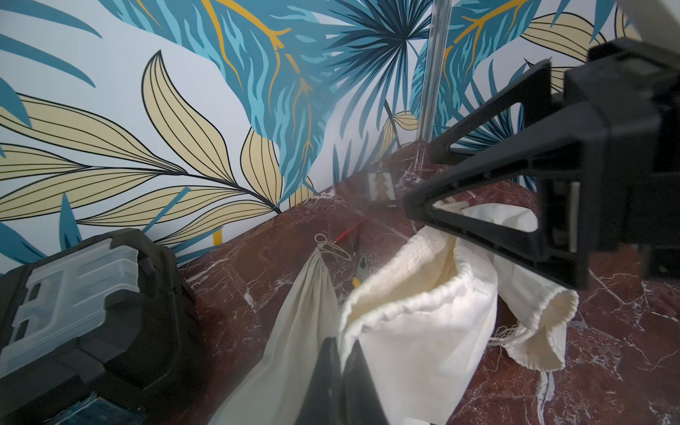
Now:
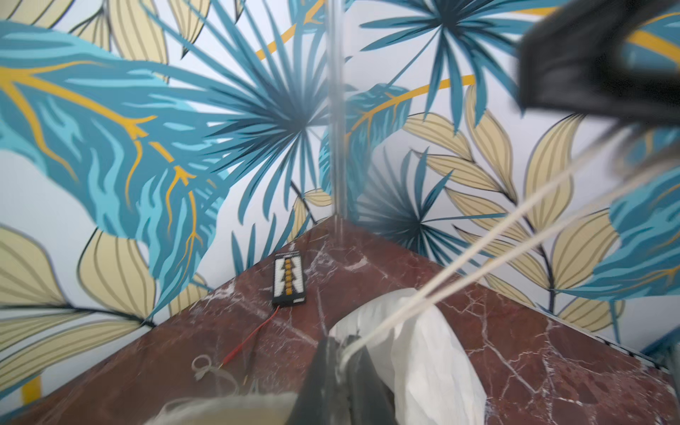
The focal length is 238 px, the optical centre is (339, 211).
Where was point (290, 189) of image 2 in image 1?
[383, 109]
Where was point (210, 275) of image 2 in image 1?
[315, 181]
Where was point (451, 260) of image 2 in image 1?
hidden
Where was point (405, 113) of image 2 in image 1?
[529, 15]
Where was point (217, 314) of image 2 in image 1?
[325, 209]
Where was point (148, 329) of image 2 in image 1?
[276, 214]
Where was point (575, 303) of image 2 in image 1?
out of view
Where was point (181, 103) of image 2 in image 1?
[309, 14]
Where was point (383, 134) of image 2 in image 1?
[493, 45]
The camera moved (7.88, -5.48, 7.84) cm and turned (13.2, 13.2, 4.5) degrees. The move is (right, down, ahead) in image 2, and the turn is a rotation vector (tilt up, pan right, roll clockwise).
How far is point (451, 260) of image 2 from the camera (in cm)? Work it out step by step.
Match in image 1: hidden, so can't triangulate
Depth by eye ≈ 62.7 cm
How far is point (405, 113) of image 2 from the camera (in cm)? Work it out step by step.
Match in image 1: (529, 15)
Lens distortion: small, but non-square pixels can throw off triangulation
Depth by eye ≈ 55.3 cm
